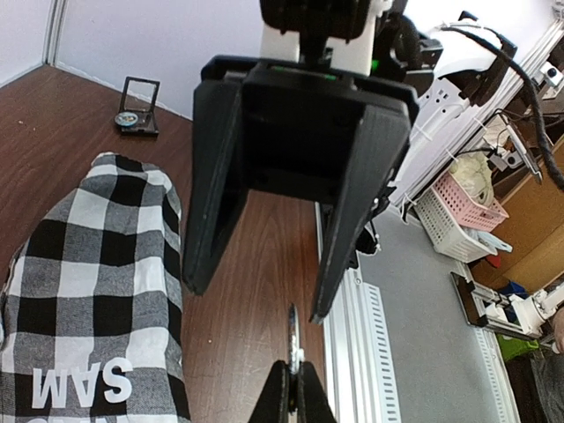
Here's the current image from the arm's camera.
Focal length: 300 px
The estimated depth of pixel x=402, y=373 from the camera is 16.0 inches.
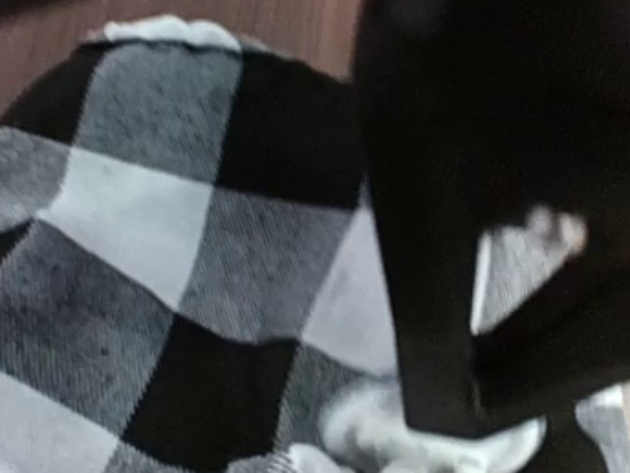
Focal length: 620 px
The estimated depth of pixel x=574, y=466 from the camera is 4.3 inches.
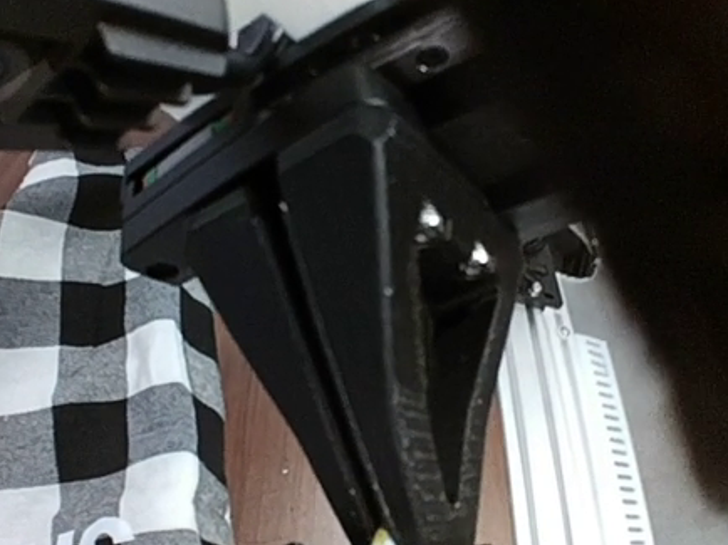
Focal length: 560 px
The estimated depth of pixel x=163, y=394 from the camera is 9.5 inches.
